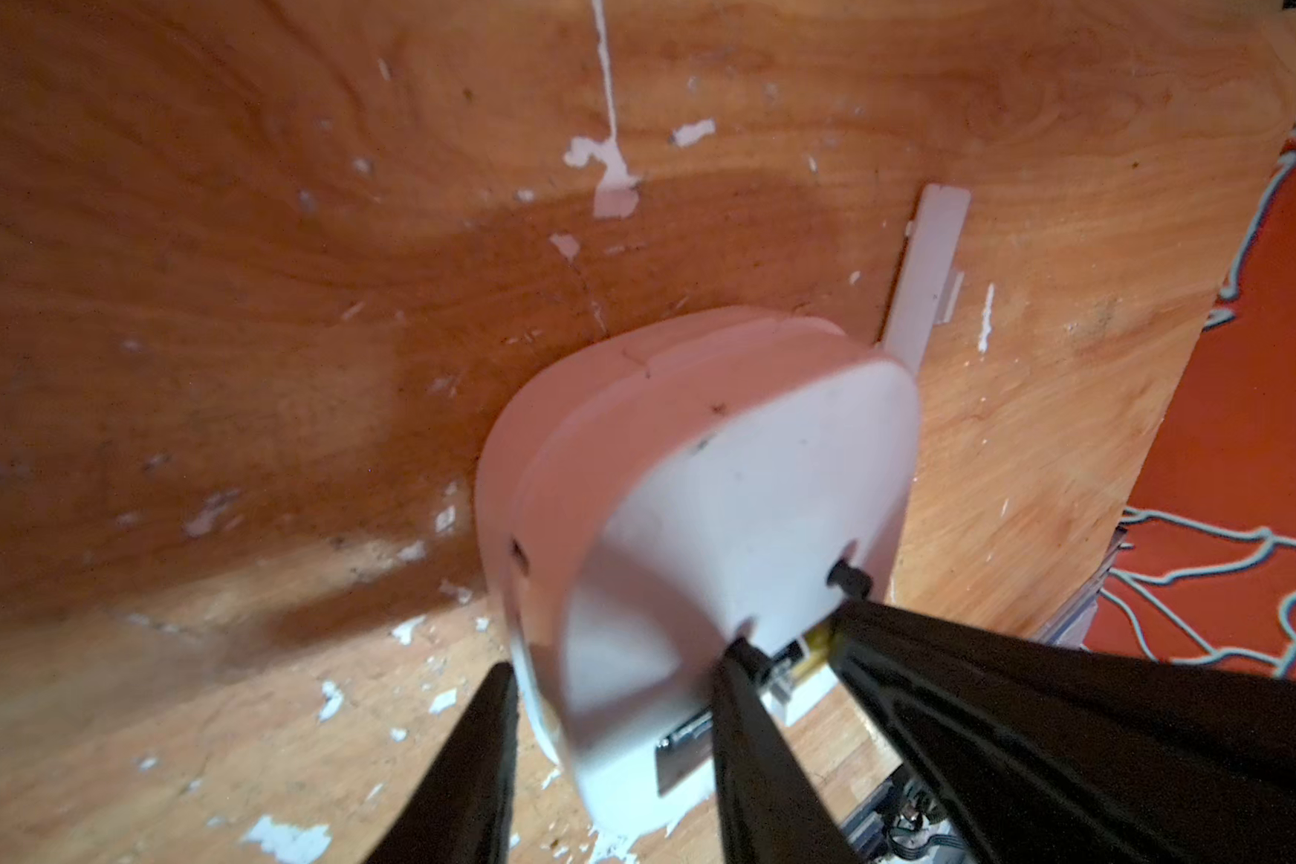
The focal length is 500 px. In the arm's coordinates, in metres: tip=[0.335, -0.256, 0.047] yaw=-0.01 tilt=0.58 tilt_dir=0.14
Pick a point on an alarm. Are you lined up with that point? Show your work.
Alarm: at (704, 473)
Where the gripper would land: (614, 687)
Gap right in the picture ≈ 0.009 m
Gap up in the picture ≈ 0.046 m
Picture right, in the arm's axes = (cos(yaw), sin(yaw)) = (cos(-0.01), sin(-0.01)) = (1.000, -0.010)
Picture up, in the arm's axes = (-sin(yaw), cos(yaw)) = (0.010, 1.000)
Move = gap right * picture right + gap up * picture up = 0.009 * (1.000, -0.010) + 0.046 * (0.010, 1.000) = (0.009, 0.046) m
Goal = tip + move = (0.335, -0.256) + (0.009, 0.046) = (0.344, -0.210) m
Length of the move = sqrt(0.009^2 + 0.046^2) = 0.047 m
Lined up (within 0.02 m)? 0.047 >= 0.02, so no
